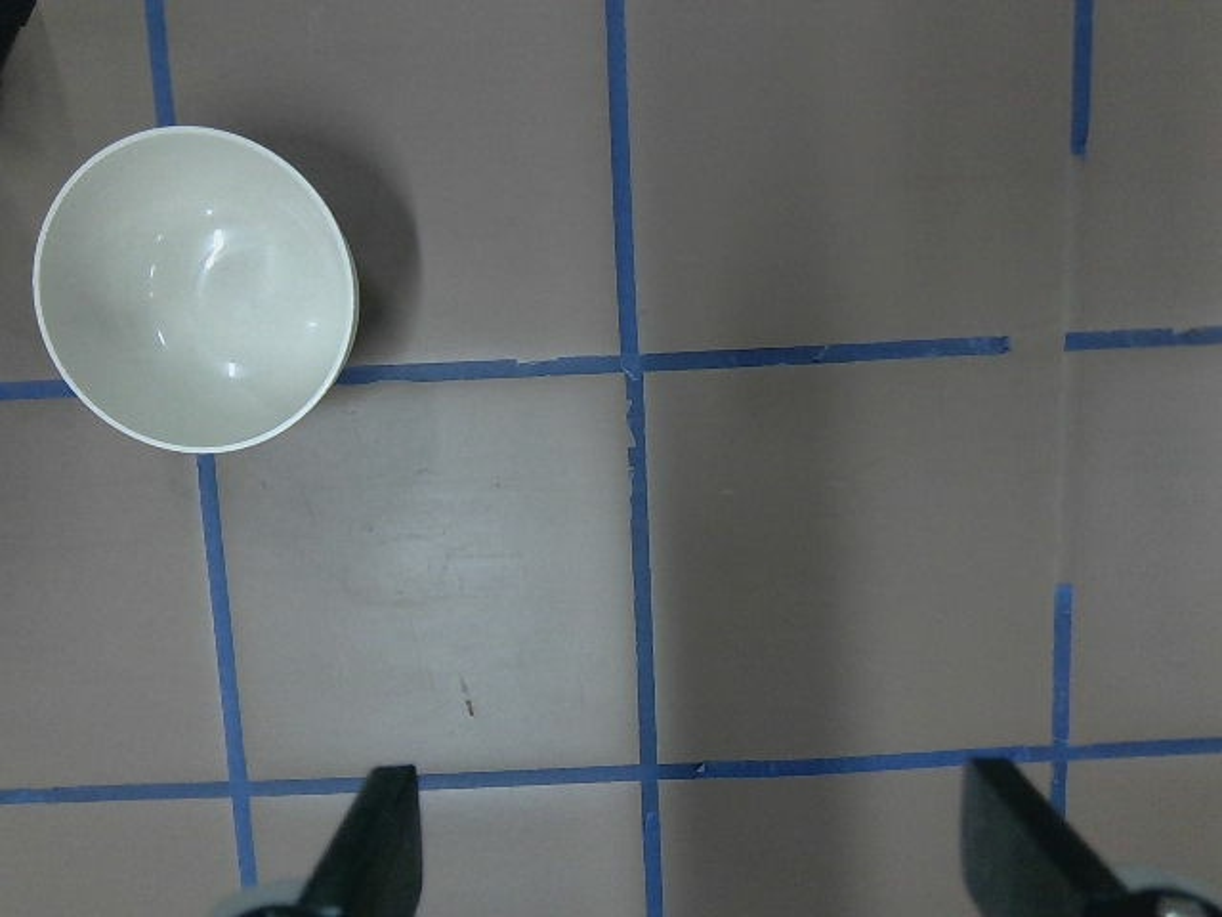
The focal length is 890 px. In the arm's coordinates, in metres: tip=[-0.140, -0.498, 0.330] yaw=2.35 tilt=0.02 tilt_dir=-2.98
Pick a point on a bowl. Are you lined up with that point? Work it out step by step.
Bowl: at (197, 276)
Where the gripper would land: (637, 506)
Error right in the image ≈ -0.233 m
Error up in the image ≈ 0.130 m
Image right, in the arm's axes = (cos(yaw), sin(yaw)) = (cos(2.35), sin(2.35)) = (-0.703, 0.711)
Image up, in the arm's axes = (-sin(yaw), cos(yaw)) = (-0.711, -0.703)
Move = error right × image right + error up × image up = -0.233 × (-0.703, 0.711) + 0.130 × (-0.711, -0.703) = (0.071, -0.257) m
Target = tip + move = (-0.140, -0.498) + (0.071, -0.257) = (-0.069, -0.755) m
Distance to move = √(0.071² + (-0.257)²) = 0.267 m
Lined up (within 0.02 m)? 0.267 ≥ 0.02, so no
